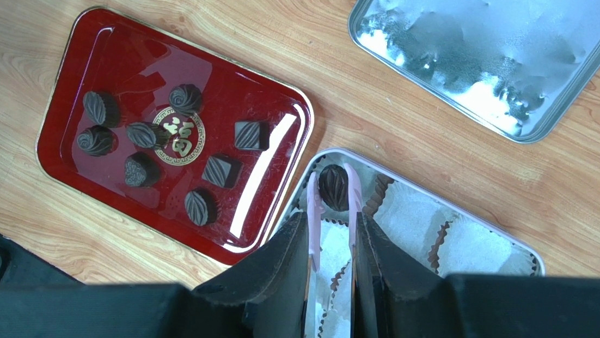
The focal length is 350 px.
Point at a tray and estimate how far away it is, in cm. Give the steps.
Position in the image: (128, 60)
Edge pixels: (54, 86), (287, 187)
Apparent size = sqrt((287 - 54)^2 + (187 - 86)^2) = 254 px
True size ≈ 23.6 cm
Depth = focal length * true size / apparent size = 350 * 23.6 / 254 = 32.5 cm
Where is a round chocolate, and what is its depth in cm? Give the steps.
Position in the image: (185, 94)
Edge pixels: (169, 100), (201, 100)
Apparent size = 201 - 169 = 32 px
True size ≈ 2.7 cm
Depth = focal length * true size / apparent size = 350 * 2.7 / 32 = 29.5 cm
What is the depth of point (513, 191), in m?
0.289
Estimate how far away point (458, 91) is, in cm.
28.9
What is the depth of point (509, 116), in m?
0.285
